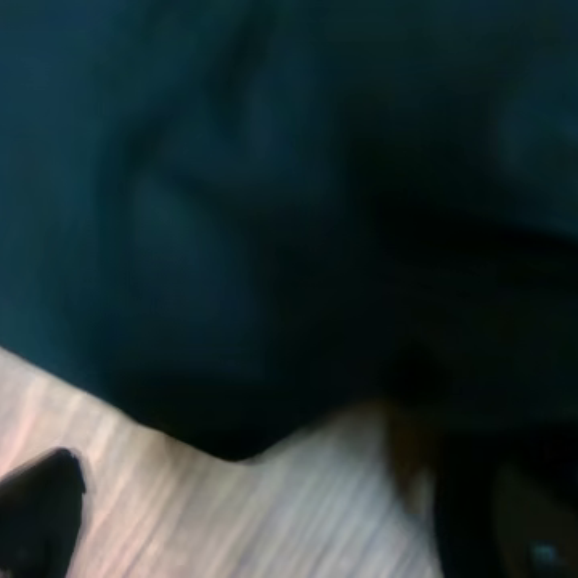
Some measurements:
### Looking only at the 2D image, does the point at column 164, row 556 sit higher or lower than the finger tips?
Lower

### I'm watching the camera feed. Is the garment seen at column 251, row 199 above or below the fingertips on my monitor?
Above

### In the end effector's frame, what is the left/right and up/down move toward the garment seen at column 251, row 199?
Left: 0.8 cm, up: 4.2 cm

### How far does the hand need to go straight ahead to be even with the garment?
Roughly 3.5 cm

